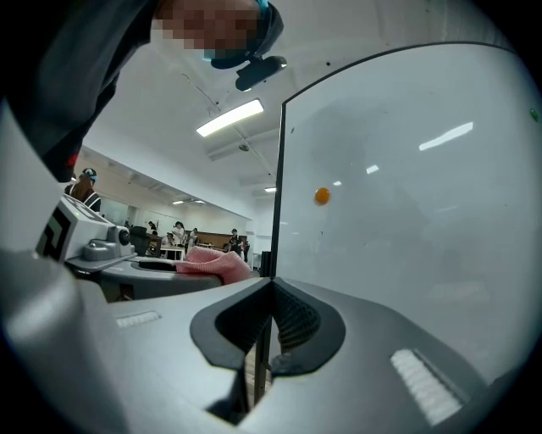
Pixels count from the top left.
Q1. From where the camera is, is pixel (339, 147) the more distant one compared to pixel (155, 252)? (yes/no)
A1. no

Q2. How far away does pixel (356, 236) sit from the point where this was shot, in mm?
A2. 177 mm

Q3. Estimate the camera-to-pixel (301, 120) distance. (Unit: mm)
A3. 327 mm

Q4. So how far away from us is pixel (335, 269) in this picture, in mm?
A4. 187 mm

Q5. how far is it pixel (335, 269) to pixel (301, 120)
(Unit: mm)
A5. 398 mm

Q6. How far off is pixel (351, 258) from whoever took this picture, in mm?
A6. 175 mm

